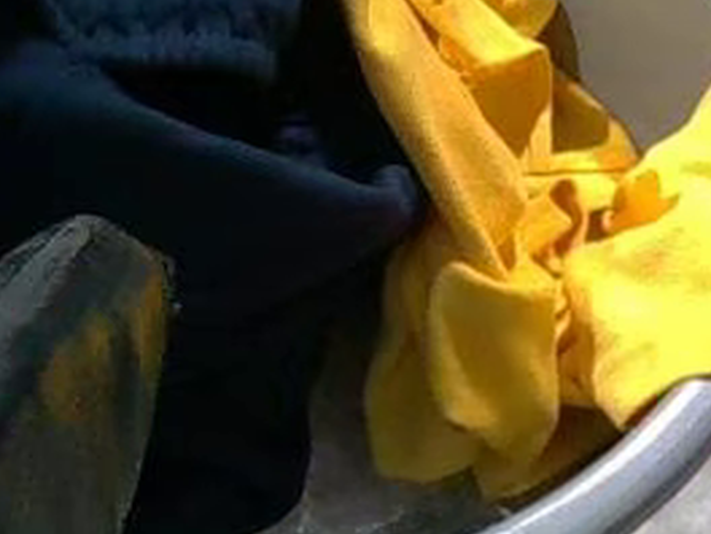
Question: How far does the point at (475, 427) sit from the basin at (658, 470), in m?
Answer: 0.062 m

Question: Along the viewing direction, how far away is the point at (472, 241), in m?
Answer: 0.286 m

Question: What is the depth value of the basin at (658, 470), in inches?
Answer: 9.6 in

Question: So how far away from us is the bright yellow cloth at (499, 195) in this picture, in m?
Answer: 0.301 m

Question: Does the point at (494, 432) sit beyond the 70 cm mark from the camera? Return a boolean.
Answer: False

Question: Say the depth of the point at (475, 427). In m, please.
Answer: 0.294 m

